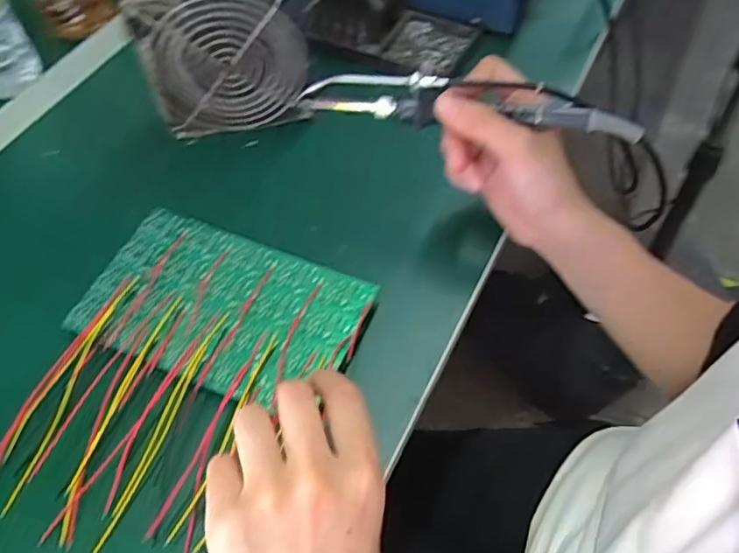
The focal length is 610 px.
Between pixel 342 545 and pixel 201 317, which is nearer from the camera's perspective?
pixel 342 545

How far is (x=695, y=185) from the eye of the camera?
95.3 centimetres

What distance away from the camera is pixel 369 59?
523 millimetres

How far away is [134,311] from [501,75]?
272 millimetres

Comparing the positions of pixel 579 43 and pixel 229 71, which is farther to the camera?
pixel 579 43

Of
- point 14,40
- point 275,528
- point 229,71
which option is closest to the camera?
point 275,528

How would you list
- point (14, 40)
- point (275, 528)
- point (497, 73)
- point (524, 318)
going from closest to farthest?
point (275, 528) < point (497, 73) < point (14, 40) < point (524, 318)

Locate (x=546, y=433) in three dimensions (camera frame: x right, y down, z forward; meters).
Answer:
(0.161, 0.143, 0.550)

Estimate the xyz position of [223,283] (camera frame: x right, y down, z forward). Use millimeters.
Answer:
(-96, 4, 399)

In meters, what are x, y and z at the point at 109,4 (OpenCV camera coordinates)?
(-0.256, -0.267, 0.596)

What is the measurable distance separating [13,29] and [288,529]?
1.738 ft

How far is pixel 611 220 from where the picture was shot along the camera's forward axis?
0.381 meters

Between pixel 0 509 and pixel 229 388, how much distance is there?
0.450 ft

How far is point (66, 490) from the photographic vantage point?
13.20 inches

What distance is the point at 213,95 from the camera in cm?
46.7

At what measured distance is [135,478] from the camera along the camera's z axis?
0.338m

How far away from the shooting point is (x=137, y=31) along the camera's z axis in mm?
418

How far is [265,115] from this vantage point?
1.606ft

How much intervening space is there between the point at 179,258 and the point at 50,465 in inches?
5.72

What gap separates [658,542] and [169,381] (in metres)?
0.273

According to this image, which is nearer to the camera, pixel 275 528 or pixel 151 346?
pixel 275 528

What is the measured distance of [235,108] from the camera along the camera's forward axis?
1.573ft

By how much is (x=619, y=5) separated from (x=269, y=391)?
0.511 meters
